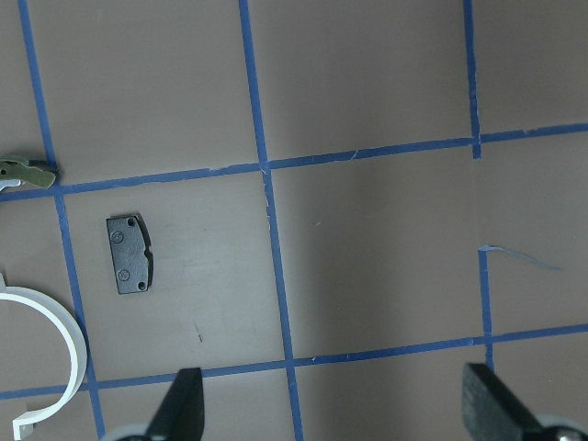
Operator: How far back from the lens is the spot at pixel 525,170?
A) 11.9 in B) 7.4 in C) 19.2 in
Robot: C)
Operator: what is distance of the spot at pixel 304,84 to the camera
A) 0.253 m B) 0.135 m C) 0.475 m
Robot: C)
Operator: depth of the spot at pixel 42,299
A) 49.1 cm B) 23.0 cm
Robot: A)
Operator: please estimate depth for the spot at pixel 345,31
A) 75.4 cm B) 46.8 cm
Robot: B)
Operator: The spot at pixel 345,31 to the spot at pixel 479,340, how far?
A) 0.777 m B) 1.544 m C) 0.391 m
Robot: C)
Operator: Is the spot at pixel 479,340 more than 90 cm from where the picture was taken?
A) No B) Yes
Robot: A)
